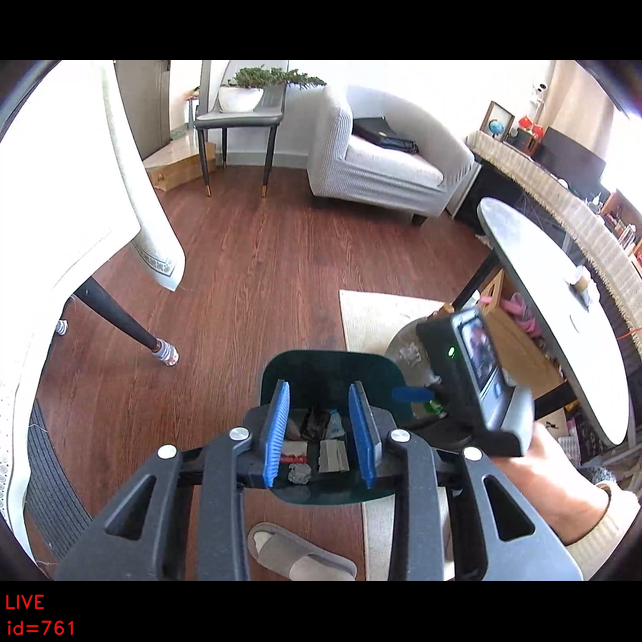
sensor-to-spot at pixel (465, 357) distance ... 5.2 inches.
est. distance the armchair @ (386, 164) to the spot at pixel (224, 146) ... 38.9 inches.
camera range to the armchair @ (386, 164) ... 33.2 inches.
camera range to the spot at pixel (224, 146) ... 44.1 inches.
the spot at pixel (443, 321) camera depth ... 5.6 inches.
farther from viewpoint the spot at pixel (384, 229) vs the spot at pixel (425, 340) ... The spot at pixel (384, 229).
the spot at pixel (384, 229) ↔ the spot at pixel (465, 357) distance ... 44.6 inches.
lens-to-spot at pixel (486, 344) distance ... 6.1 inches.
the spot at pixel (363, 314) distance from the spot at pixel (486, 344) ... 25.2 inches.
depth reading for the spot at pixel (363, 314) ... 31.2 inches.
